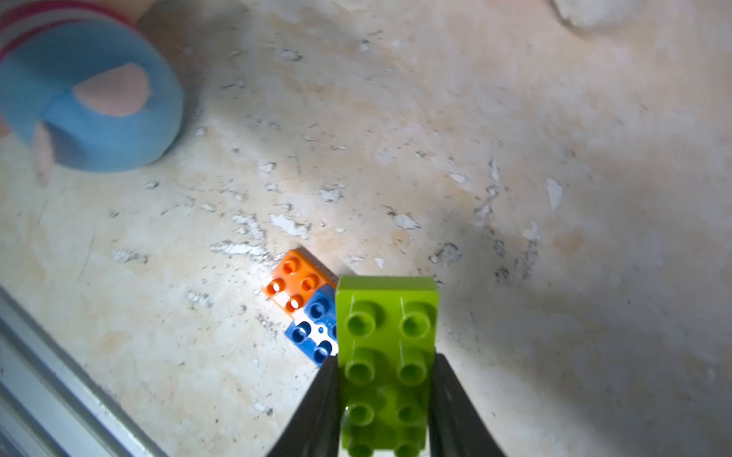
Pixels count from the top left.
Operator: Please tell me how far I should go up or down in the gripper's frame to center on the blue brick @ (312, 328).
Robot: Down: 1.1 inches
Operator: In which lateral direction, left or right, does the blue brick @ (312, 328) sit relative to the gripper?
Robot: Left
